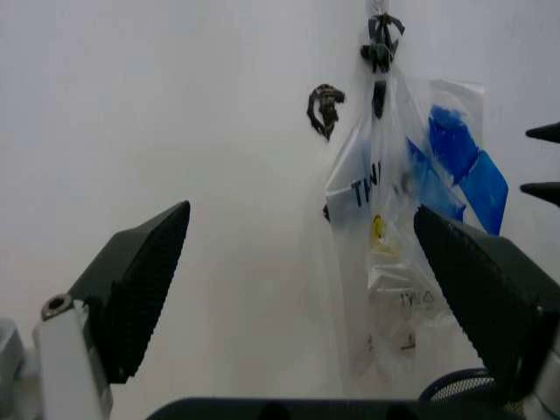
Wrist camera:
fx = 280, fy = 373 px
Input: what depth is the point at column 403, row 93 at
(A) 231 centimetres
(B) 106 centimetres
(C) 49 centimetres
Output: (C) 49 centimetres
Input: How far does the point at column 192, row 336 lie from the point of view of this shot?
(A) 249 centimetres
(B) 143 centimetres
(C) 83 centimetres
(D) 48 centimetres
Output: (D) 48 centimetres
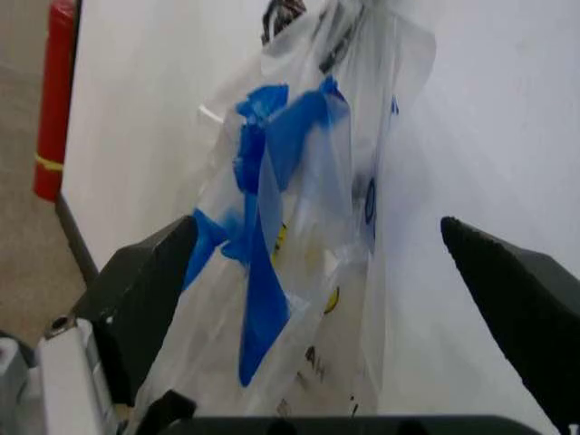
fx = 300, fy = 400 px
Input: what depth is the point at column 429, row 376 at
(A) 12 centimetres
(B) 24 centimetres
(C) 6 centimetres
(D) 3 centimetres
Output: (B) 24 centimetres
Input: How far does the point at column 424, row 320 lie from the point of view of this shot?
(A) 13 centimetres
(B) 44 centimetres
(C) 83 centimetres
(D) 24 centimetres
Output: (D) 24 centimetres
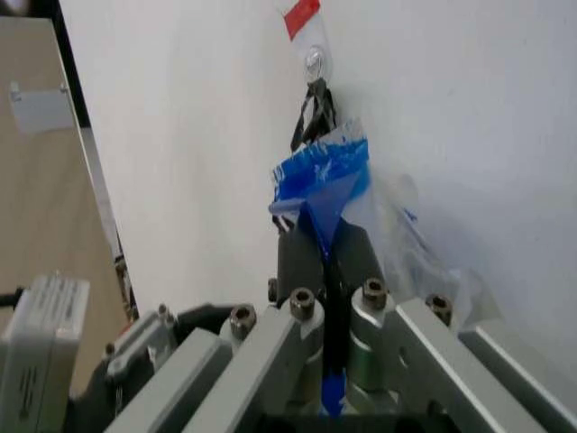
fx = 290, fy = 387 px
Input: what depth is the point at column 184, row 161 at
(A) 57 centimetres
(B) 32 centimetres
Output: (A) 57 centimetres
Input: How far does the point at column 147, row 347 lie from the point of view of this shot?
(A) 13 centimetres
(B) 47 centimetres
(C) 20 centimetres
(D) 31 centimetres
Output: (C) 20 centimetres
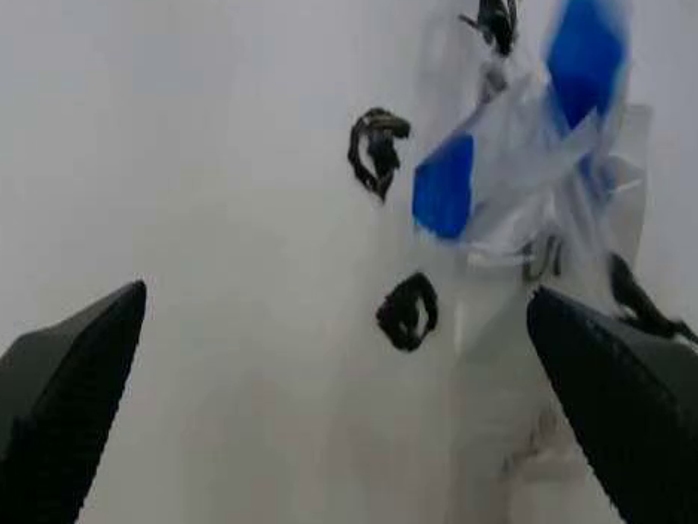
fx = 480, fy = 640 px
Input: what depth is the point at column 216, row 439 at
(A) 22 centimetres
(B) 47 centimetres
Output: (B) 47 centimetres
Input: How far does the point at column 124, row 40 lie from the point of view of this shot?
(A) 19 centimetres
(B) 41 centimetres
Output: (B) 41 centimetres
